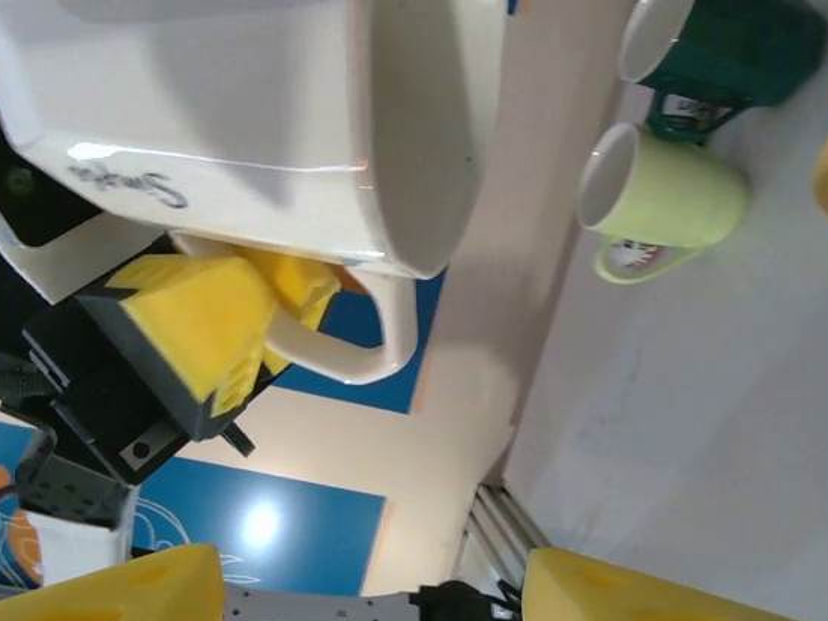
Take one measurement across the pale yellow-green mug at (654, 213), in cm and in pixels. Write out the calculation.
Actual size ≈ 11.7 cm
Opposite edges: (579, 189), (726, 237)
Size in the image = √((726 − 579)² + (237 − 189)²) = 155 px
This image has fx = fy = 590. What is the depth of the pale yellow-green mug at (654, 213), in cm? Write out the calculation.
Distance = focal length × actual size / size in the image = 590 × 11.7 / 155 = 44.5 cm
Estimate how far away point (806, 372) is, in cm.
36.1
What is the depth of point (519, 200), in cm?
77.0
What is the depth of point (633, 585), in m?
0.076
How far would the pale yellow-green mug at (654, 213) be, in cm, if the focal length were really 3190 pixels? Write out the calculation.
Distance = focal length × actual size / size in the image = 3190 × 11.7 / 155 = 240.8 cm
